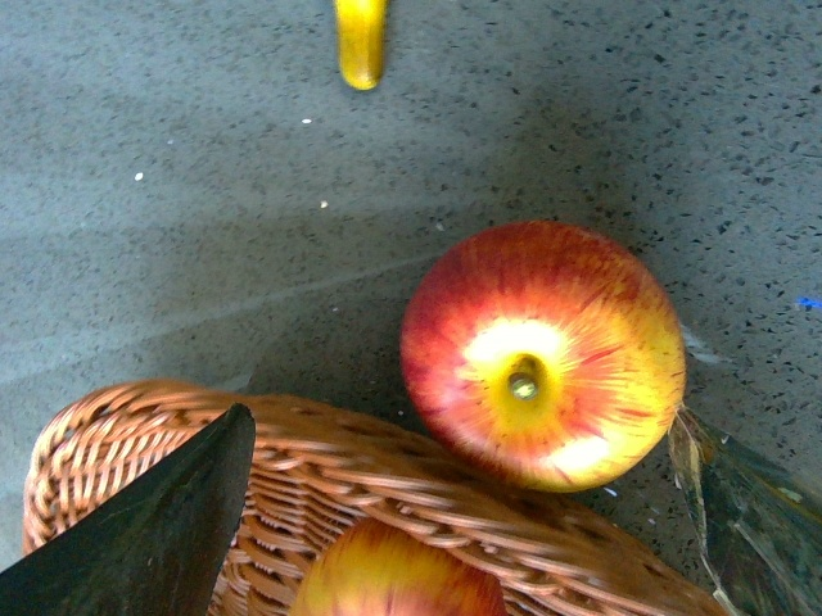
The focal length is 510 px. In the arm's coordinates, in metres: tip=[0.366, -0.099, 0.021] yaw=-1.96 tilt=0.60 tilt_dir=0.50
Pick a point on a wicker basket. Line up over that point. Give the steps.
Wicker basket: at (329, 467)
Spot straight below the gripper: (497, 387)
Gap right in the picture ≈ -0.041 m
Gap up in the picture ≈ -0.026 m
Picture right, in the arm's axes = (cos(yaw), sin(yaw)) = (cos(-1.96), sin(-1.96)) = (-0.379, -0.925)
Picture up, in the arm's axes = (-sin(yaw), cos(yaw)) = (0.925, -0.379)
Move = gap right × picture right + gap up × picture up = -0.041 × (-0.379, -0.925) + (-0.026) × (0.925, -0.379) = (-0.009, 0.048) m
Goal = tip + move = (0.366, -0.099) + (-0.009, 0.048) = (0.357, -0.051) m
Length of the move = √((-0.009)² + 0.048²) = 0.049 m
Lined up before moving (within 0.02 m)? 0.049 ≥ 0.02, so no
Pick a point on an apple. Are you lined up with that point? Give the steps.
Apple: at (543, 349)
Spot straight below the gripper: (497, 387)
Gap right in the picture ≈ 0.011 m
Gap up in the picture ≈ 0.011 m
Picture right, in the arm's axes = (cos(yaw), sin(yaw)) = (cos(-1.96), sin(-1.96)) = (-0.379, -0.925)
Picture up, in the arm's axes = (-sin(yaw), cos(yaw)) = (0.925, -0.379)
Move = gap right × picture right + gap up × picture up = 0.011 × (-0.379, -0.925) + 0.011 × (0.925, -0.379) = (0.006, -0.014) m
Goal = tip + move = (0.366, -0.099) + (0.006, -0.014) = (0.372, -0.113) m
Length of the move = √(0.006² + (-0.014)²) = 0.015 m
Lined up (within 0.02 m)? 0.015 < 0.02, so yes
